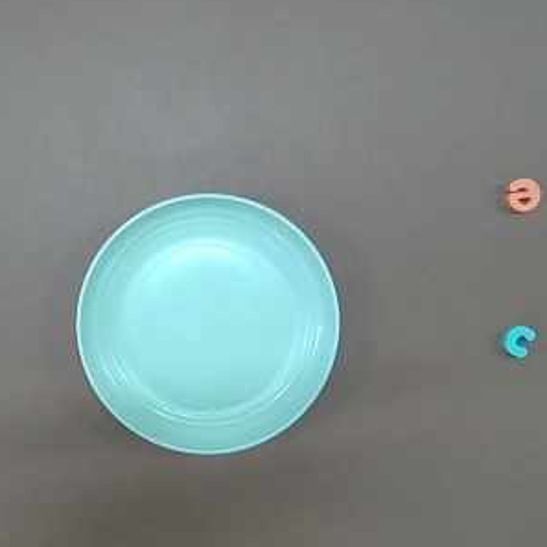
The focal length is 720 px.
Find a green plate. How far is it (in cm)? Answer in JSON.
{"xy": [210, 302], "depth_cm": 55.5}
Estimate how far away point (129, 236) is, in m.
0.536
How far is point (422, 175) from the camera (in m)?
0.550
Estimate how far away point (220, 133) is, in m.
0.544
